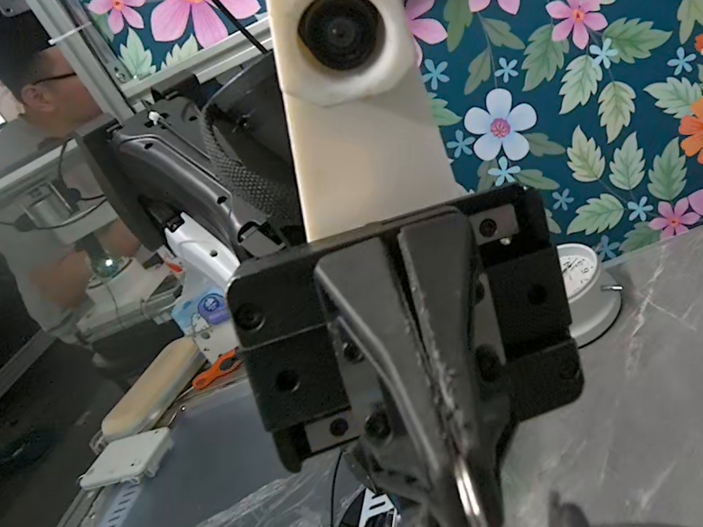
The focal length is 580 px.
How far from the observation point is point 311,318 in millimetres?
177

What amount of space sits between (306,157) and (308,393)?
0.067 m

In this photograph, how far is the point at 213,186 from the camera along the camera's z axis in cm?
37.4

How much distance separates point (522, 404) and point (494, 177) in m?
0.569

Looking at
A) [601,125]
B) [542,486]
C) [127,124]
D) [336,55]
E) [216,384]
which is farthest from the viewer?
[216,384]

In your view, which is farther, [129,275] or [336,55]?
[129,275]

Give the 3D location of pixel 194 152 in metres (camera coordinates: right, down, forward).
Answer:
(-0.097, -0.070, 0.410)

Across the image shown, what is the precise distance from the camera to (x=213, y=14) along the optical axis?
683 millimetres

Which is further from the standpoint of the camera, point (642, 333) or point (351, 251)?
point (642, 333)

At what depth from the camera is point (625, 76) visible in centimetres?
62.0

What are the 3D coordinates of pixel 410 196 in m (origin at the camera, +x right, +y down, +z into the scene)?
(0.020, -0.020, 0.186)

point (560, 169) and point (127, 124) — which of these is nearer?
point (127, 124)

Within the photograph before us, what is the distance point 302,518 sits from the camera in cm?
62.2

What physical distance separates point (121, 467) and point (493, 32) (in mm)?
690

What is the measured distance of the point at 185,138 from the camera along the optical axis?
42.7cm

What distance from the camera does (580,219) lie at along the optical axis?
720 mm

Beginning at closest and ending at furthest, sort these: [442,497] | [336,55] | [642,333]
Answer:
[442,497] → [336,55] → [642,333]

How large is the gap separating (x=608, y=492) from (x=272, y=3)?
44.1 centimetres

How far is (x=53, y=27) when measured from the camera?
697 mm

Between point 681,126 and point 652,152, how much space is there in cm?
4.5

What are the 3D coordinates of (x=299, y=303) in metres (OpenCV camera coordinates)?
(-0.013, 0.010, 0.176)

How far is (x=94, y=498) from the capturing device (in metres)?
0.870

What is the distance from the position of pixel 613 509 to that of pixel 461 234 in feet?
1.226
